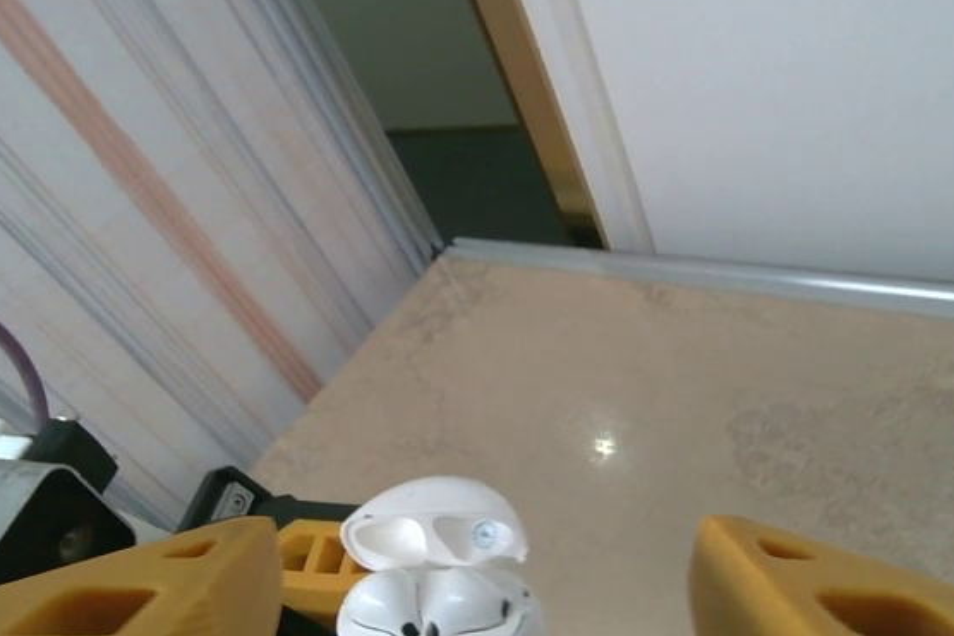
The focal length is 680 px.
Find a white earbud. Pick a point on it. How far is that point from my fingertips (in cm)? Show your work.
Where the fingertips would meet: at (486, 548), depth ≈ 9.4 cm
White earbud: at (380, 604), depth ≈ 15.3 cm
Forward = object depth - fingertip depth = 15.3 - 9.4 = 5.9 cm
Right of the fingertips ≈ -2.4 cm
Down from the fingertips ≈ 3.4 cm
Straight-line distance = sqrt(forward^2 + right^2 + down^2) = sqrt(5.9^2 + (-2.4)^2 + 3.4^2) = 7.2 cm
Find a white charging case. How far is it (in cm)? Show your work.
Position in the image: (434, 539)
Edges: (361, 582), (531, 591)
Size in the image = sqrt((531 - 361)^2 + (591 - 582)^2) = 170 px
True size ≈ 3.9 cm
Distance = focal length * true size / size in the image = 680 * 3.9 / 170 = 15.6 cm
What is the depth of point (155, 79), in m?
0.671
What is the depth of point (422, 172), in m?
3.163
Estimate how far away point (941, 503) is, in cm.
43.1
